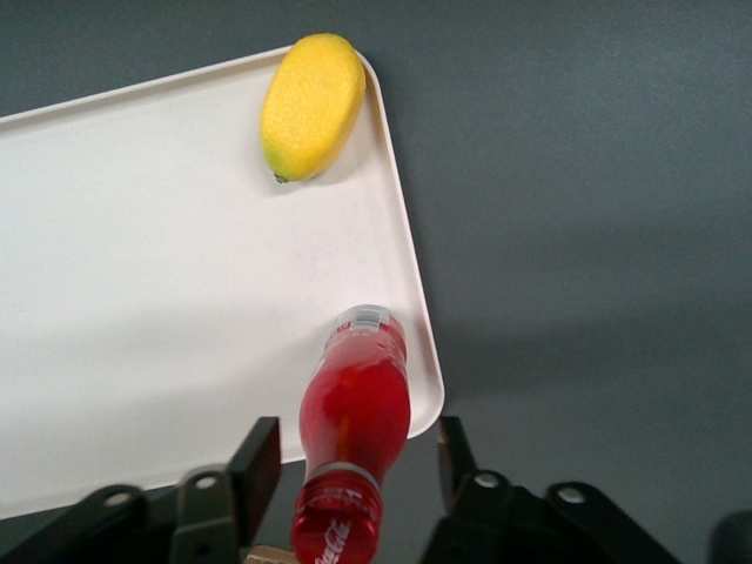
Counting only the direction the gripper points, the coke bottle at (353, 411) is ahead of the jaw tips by 0.03 m.
